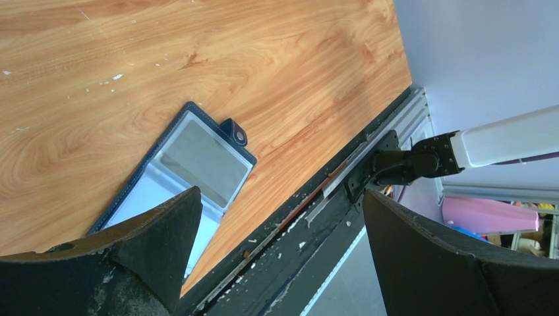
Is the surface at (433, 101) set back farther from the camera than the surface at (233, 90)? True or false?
true
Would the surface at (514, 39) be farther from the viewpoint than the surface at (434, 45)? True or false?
false
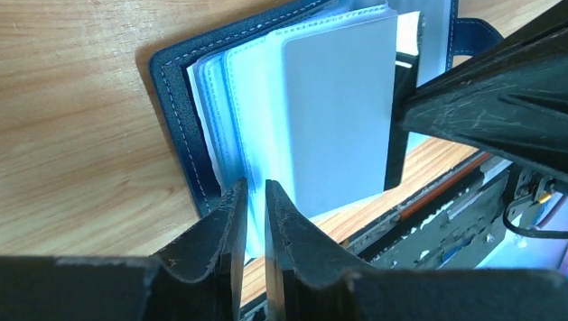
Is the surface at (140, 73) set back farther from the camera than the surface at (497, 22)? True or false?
false
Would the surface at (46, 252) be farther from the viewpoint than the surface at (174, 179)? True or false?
false
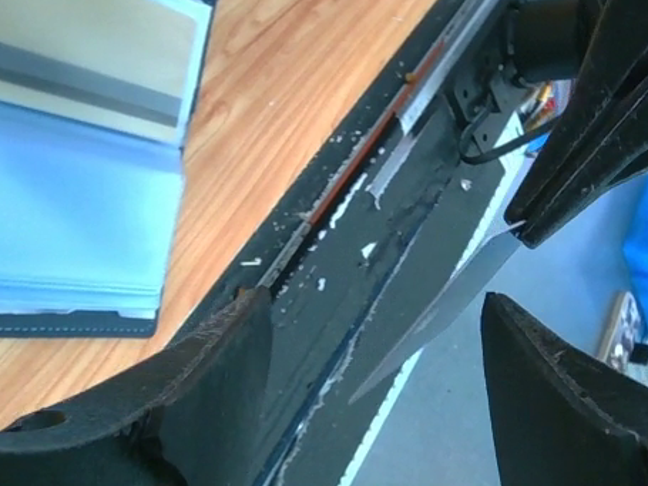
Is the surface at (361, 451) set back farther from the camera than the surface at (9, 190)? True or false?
true
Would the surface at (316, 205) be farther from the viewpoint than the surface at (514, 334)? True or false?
true
